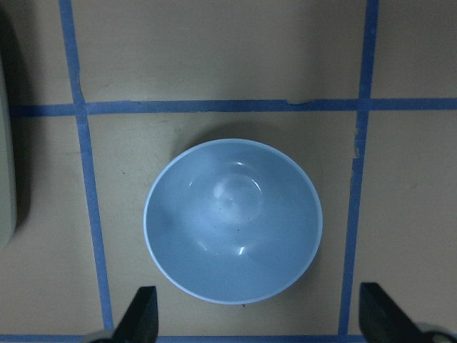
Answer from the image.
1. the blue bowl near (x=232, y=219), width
Roughly 13.4 cm.
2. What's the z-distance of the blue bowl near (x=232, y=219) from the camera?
30.6 cm or so.
